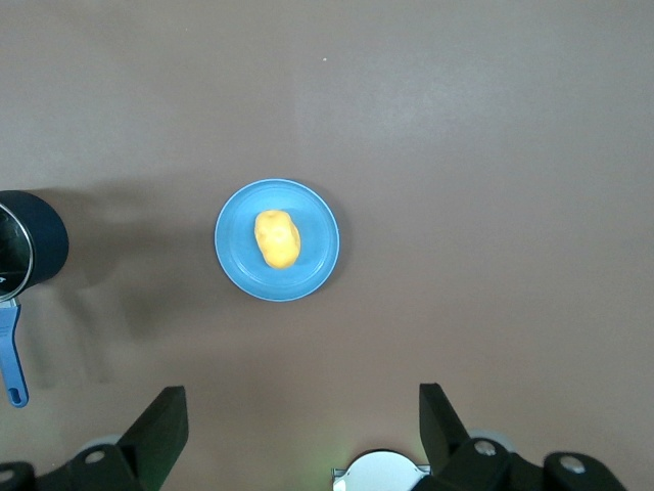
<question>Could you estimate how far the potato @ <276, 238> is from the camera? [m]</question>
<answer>Roughly 0.574 m.</answer>
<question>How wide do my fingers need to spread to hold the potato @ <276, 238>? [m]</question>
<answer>That'd be about 0.063 m.</answer>
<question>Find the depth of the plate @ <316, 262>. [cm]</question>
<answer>About 63.3 cm.</answer>
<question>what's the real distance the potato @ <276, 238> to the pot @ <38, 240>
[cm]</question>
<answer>Roughly 36.1 cm in a straight line.</answer>
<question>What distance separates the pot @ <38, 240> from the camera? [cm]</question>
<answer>58.8 cm or so.</answer>
